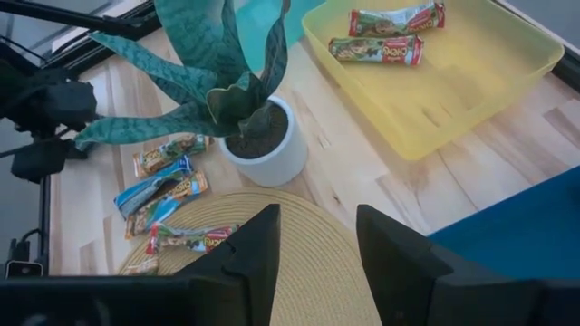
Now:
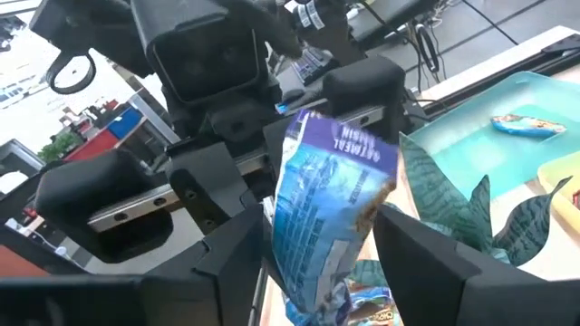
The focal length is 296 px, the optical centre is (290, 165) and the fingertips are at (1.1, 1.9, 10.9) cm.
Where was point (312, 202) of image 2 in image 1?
out of view
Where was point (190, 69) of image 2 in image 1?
out of view
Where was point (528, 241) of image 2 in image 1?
[277, 66]
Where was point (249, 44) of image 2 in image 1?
out of view
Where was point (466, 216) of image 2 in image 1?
[224, 53]
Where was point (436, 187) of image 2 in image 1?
[196, 27]
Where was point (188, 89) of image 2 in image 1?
out of view
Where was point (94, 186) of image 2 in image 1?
out of view
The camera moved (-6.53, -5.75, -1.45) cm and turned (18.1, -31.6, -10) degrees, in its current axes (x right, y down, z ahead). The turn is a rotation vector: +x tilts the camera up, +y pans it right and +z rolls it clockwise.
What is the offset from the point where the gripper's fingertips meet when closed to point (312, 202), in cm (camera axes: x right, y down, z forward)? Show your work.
Match in image 1: out of view, so can't triangulate
Depth by eye: about 8.5 cm
Right of the camera = (x - centre x) * depth / focal length = (312 - 290) * 8.5 / 296 = 0.6 cm
Down from the camera = (y - centre y) * depth / focal length = (202 - 165) * 8.5 / 296 = 1.1 cm
From the fingertips = (right, down, depth) - fingertips = (0.6, 1.1, 8.5) - (1.1, 1.9, 10.9) = (-0.5, -0.8, -2.4) cm
Between the fingers? maybe
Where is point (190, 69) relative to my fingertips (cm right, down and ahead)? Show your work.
Match in image 1: out of view, so can't triangulate
Depth by eye: about 13.8 cm
Right of the camera = (x - centre x) * depth / focal length = (190 - 290) * 13.8 / 296 = -4.7 cm
Down from the camera = (y - centre y) * depth / focal length = (69 - 165) * 13.8 / 296 = -4.5 cm
From the fingertips = (right, down, depth) - fingertips = (-4.7, -4.5, 13.8) - (1.1, 1.9, 10.9) = (-5.8, -6.4, 2.9) cm
Between the fingers? no
